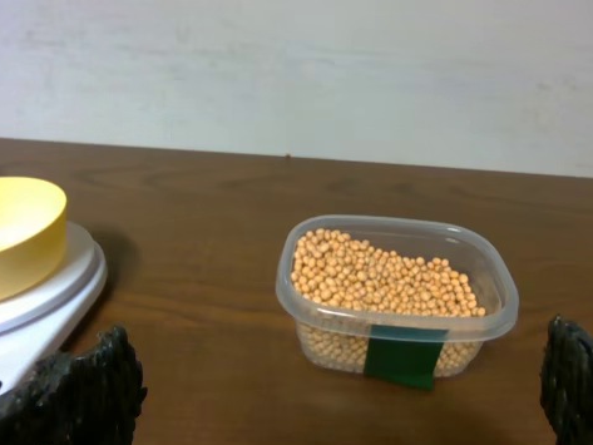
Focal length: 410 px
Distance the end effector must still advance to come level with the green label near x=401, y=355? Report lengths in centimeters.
13.2 centimeters
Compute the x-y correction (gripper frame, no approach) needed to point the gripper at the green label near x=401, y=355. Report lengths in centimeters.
right: 4.5 centimeters; down: 11.5 centimeters
